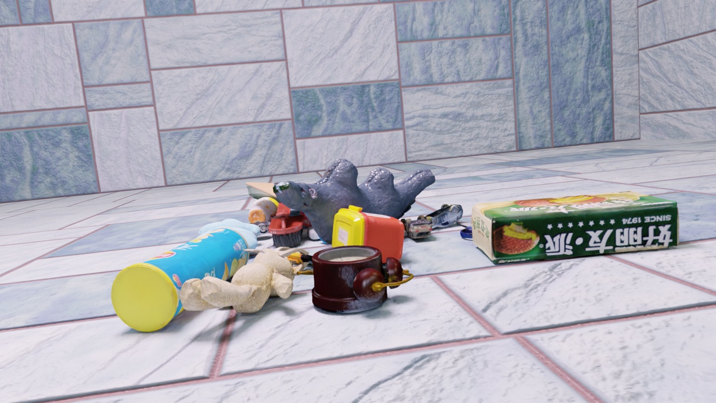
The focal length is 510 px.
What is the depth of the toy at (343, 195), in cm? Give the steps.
Edges: (273, 191), (434, 177)
True size parallel to the image plane ≈ 25.8 cm
Size in pixels = sqrt((434 - 273)^2 + (191 - 177)^2) = 162 px
Distance from the camera = focal length * true size / size in pixels = 510 * 25.8 / 162 = 81.2 cm
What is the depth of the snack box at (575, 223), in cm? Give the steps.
Edges: (472, 234), (678, 217)
True size parallel to the image plane ≈ 28.2 cm
Size in pixels = sqrt((678 - 472)^2 + (234 - 217)^2) = 207 px
Distance from the camera = focal length * true size / size in pixels = 510 * 28.2 / 207 = 69.5 cm
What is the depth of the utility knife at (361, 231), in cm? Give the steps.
Edges: (332, 227), (404, 235)
True size parallel to the image plane ≈ 12.6 cm
Size in pixels = sqrt((404 - 332)^2 + (235 - 227)^2) = 72 px
Distance from the camera = focal length * true size / size in pixels = 510 * 12.6 / 72 = 89.2 cm
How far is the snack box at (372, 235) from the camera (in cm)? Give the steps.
Edges: (333, 223), (403, 243)
True size parallel to the image plane ≈ 10.2 cm
Size in pixels = sqrt((403 - 333)^2 + (243 - 223)^2) = 73 px
Distance from the camera = focal length * true size / size in pixels = 510 * 10.2 / 73 = 71.3 cm
